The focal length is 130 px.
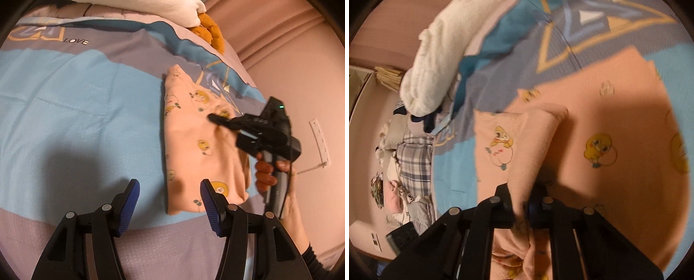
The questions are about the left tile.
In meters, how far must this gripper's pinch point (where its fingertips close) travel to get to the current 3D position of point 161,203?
0.037

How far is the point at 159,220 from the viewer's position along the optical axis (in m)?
0.136

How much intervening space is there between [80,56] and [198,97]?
0.725 feet

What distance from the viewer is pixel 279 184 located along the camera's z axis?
0.497 ft

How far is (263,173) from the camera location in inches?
6.89

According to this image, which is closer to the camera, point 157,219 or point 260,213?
point 157,219

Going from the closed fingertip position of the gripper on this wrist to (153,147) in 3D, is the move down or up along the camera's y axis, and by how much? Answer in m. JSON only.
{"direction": "up", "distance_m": 0.035}

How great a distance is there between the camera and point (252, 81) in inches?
27.79

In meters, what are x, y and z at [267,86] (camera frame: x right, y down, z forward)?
(0.979, -0.627, 0.995)

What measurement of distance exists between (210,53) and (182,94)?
256 mm

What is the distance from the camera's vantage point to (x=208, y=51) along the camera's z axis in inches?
12.44

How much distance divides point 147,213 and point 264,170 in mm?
181

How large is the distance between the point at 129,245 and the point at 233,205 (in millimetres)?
108

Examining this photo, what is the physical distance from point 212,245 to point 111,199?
16.7 cm

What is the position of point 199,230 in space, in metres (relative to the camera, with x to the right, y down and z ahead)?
(0.038, 0.117, 0.159)

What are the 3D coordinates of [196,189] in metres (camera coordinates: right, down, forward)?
(0.028, 0.049, 0.151)

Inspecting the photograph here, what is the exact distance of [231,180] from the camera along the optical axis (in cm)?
17.4

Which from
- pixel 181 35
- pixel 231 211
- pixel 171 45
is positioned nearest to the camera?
pixel 231 211

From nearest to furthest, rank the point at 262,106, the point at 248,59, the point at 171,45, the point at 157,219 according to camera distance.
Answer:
the point at 157,219
the point at 171,45
the point at 262,106
the point at 248,59

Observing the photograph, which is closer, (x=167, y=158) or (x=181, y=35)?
(x=167, y=158)

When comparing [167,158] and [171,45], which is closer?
[167,158]

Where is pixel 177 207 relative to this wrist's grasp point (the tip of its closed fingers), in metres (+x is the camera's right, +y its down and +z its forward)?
(0.006, 0.032, 0.006)

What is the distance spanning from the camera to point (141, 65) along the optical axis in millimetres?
219

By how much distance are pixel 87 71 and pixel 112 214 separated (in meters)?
0.190

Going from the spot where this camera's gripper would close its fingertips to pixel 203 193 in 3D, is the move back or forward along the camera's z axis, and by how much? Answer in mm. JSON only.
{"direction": "back", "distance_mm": 24}

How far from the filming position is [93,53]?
14.6 cm

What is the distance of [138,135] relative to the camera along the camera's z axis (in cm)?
16.3
